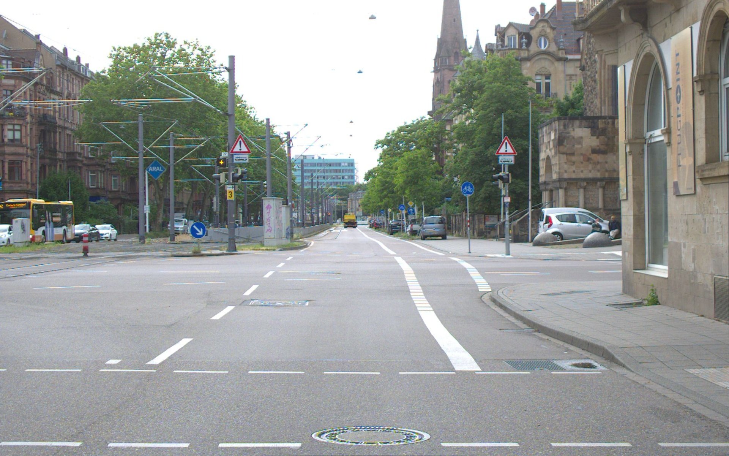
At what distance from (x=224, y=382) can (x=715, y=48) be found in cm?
843

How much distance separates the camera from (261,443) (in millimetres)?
8416

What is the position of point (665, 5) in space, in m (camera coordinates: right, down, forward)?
(4.49, -3.20, 19.29)

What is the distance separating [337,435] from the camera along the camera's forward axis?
28.5ft

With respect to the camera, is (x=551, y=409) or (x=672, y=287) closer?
(x=551, y=409)

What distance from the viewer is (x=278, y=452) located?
8217 mm

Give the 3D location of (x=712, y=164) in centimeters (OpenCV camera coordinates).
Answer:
(456, -76, 1693)

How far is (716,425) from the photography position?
30.1 ft

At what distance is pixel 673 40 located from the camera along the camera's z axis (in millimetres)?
18860

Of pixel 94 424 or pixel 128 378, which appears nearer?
pixel 94 424

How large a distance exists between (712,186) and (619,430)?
8.67m

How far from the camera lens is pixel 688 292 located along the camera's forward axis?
18.2 meters

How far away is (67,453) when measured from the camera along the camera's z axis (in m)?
7.99

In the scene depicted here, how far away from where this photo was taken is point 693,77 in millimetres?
17766

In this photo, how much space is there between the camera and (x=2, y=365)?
12.6 meters

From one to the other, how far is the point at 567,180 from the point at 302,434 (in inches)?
2549

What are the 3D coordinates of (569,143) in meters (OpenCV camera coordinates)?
(11.47, -4.40, 71.99)

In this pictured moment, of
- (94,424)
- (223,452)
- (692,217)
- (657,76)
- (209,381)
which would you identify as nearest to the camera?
(223,452)

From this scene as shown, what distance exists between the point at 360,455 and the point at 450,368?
4.98 metres

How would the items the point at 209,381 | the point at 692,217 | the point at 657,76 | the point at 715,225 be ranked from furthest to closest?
the point at 657,76, the point at 692,217, the point at 715,225, the point at 209,381

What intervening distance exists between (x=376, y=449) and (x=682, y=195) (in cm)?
1145

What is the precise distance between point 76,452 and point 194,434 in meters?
0.99

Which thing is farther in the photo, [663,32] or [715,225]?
[663,32]
